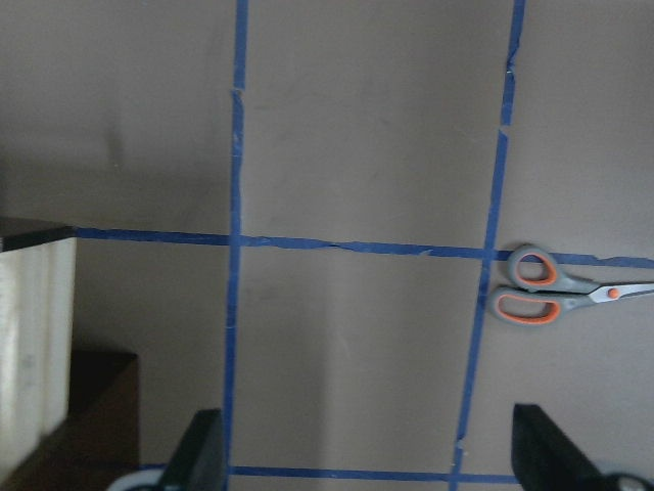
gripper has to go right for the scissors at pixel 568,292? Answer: yes
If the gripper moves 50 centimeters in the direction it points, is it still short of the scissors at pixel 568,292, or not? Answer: no
